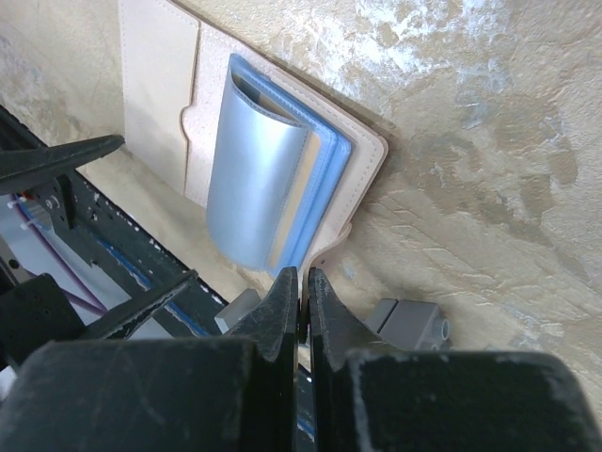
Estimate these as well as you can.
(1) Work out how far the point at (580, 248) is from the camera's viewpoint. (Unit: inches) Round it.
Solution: 5 inches
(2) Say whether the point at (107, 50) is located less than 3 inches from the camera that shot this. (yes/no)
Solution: no
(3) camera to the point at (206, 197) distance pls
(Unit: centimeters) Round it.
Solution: 22 centimeters
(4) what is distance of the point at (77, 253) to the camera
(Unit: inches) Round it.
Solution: 16 inches
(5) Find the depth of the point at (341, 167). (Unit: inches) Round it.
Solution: 6 inches
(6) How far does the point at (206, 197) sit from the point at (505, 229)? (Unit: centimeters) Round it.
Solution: 16 centimeters
